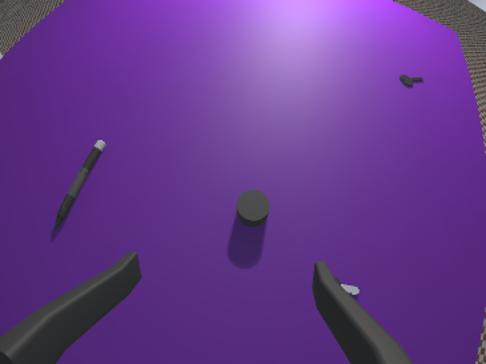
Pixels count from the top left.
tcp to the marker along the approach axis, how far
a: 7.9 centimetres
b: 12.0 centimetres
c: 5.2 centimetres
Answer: b: 12.0 centimetres
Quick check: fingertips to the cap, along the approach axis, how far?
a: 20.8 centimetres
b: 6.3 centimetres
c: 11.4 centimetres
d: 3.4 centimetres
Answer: c: 11.4 centimetres
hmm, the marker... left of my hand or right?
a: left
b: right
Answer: a: left
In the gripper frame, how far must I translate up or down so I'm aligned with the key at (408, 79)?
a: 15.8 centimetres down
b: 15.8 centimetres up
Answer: b: 15.8 centimetres up
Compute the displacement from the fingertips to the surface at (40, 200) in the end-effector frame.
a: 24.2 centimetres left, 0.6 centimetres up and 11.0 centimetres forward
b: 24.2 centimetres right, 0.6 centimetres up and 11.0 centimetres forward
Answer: a: 24.2 centimetres left, 0.6 centimetres up and 11.0 centimetres forward
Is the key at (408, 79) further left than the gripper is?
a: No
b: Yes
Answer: a: No
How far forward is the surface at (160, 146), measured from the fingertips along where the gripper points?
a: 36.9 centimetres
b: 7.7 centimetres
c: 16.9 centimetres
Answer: c: 16.9 centimetres
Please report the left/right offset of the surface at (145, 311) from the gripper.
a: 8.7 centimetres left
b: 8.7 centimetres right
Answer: a: 8.7 centimetres left
